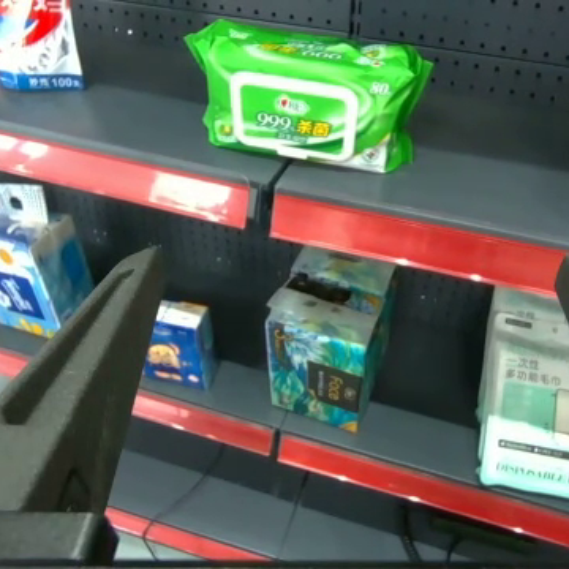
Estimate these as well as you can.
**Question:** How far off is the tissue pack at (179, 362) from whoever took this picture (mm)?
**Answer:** I'd estimate 705 millimetres.

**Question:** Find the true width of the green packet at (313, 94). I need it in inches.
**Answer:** Around 4.3 inches, I'd say.

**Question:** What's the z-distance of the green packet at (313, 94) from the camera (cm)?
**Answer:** Somewhere near 43.9 centimetres.

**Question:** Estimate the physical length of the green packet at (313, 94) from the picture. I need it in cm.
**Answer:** It measures roughly 18.0 centimetres.

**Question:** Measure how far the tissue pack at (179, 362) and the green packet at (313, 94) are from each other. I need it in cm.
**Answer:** ~42.0 centimetres

